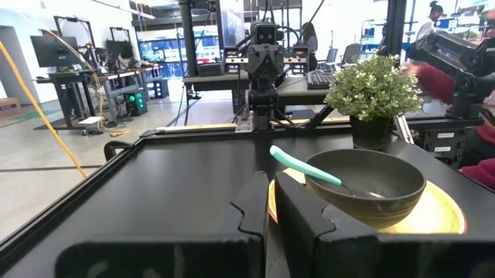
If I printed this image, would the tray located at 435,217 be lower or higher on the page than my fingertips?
lower
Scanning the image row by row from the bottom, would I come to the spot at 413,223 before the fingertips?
yes
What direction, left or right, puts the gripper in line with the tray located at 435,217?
right
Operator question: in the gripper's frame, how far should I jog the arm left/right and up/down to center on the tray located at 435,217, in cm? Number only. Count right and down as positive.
23.9, 15.4
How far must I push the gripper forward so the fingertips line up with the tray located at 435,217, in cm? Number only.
18.2
